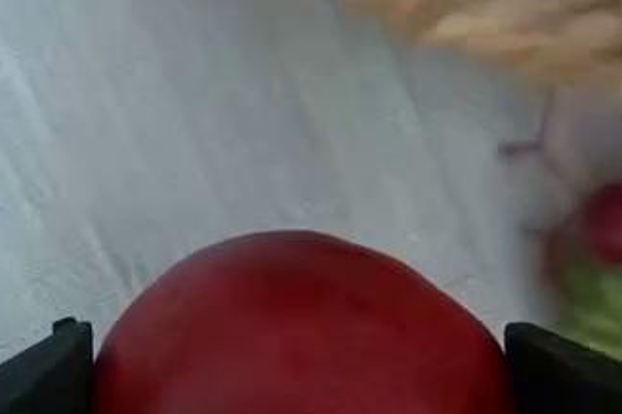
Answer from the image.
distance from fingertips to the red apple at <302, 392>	3 centimeters
